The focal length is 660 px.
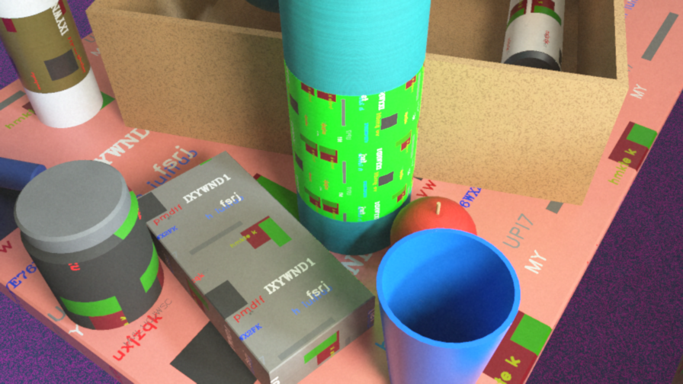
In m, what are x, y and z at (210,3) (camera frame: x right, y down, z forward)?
(-0.142, -0.203, 0.707)

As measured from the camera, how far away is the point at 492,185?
0.533 metres

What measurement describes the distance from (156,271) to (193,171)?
0.086m

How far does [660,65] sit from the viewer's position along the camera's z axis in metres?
0.644

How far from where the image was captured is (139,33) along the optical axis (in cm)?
50.8

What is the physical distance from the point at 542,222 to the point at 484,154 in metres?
0.070

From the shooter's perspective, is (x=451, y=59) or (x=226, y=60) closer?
(x=451, y=59)

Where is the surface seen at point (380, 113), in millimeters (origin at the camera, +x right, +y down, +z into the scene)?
(23, -47, 393)

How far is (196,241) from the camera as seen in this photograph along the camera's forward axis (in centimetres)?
45.8

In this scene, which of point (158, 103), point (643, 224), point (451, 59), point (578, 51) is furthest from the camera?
point (643, 224)

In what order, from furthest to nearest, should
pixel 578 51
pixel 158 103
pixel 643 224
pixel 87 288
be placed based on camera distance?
pixel 643 224
pixel 578 51
pixel 158 103
pixel 87 288

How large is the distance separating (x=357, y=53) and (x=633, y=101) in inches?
14.28

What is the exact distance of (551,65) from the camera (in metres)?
0.572

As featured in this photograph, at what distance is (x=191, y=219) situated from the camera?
47.1 cm

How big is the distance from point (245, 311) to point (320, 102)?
14.1 cm

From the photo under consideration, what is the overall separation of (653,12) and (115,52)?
0.553m

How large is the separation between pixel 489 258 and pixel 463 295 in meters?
0.042

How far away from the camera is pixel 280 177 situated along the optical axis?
0.549m

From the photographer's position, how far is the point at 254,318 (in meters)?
0.416

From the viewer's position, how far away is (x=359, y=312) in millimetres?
425

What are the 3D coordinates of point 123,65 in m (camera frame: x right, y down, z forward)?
(-0.178, -0.104, 0.538)

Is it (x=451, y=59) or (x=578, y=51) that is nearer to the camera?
(x=451, y=59)

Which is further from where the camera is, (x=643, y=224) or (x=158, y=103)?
(x=643, y=224)
